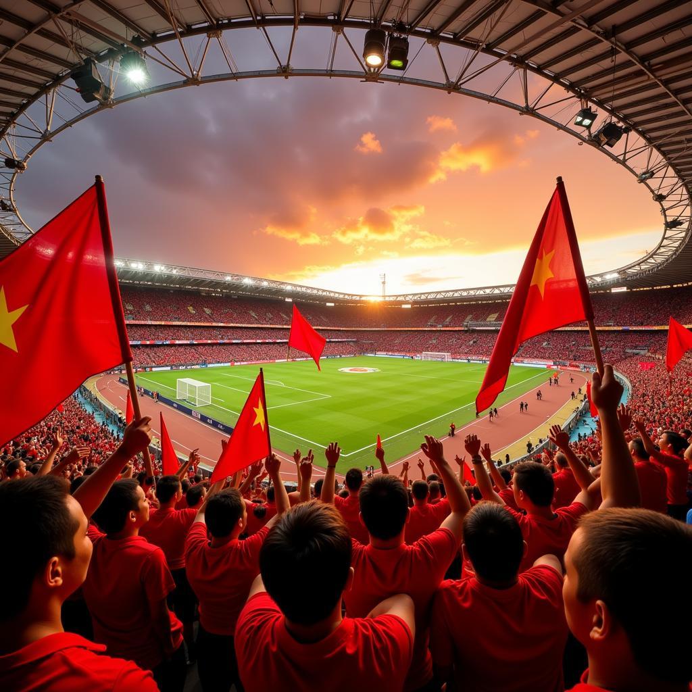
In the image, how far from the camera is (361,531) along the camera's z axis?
14.6 feet

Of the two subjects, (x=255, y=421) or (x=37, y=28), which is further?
(x=37, y=28)

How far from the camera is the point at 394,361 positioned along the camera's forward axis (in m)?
59.2

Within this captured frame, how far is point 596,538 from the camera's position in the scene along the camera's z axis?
3.94 feet

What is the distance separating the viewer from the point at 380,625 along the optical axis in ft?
4.99

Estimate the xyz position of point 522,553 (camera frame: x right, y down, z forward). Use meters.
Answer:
(1.00, 1.18, 1.86)

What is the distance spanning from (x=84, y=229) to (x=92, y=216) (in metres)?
0.20

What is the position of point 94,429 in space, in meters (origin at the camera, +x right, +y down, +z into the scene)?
(-13.13, 4.35, 17.05)

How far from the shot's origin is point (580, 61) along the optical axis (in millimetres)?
9070

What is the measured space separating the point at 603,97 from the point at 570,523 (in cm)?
1344

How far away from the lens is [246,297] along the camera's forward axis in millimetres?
70312

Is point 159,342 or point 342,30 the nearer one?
point 342,30

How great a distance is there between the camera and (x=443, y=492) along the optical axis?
7.41 meters

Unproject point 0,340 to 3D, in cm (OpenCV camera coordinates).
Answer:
(-379, -6, 358)

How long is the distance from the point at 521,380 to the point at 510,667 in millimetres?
39993

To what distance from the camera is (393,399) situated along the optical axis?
28.5m

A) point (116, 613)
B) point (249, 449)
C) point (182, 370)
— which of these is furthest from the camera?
point (182, 370)

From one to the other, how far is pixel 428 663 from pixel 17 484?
2.58 m

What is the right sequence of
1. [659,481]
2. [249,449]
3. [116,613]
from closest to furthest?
[116,613]
[659,481]
[249,449]

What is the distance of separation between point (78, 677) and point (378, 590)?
1504 mm

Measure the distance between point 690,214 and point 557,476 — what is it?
72.0ft

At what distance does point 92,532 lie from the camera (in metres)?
3.06

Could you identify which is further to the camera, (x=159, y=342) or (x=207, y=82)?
(x=159, y=342)
